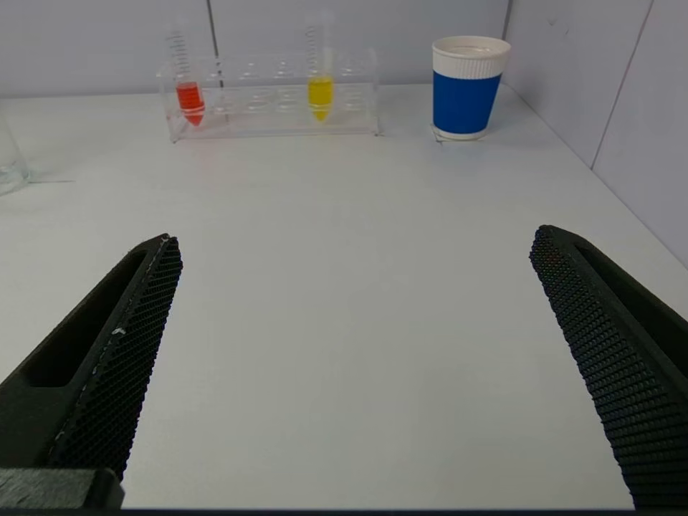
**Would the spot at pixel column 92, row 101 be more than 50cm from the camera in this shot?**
yes

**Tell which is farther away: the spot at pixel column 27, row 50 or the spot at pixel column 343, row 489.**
spot at pixel column 27, row 50

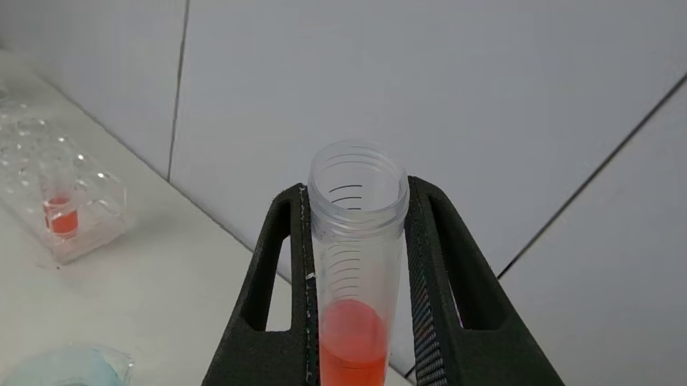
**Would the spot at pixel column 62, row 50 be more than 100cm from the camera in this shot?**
no

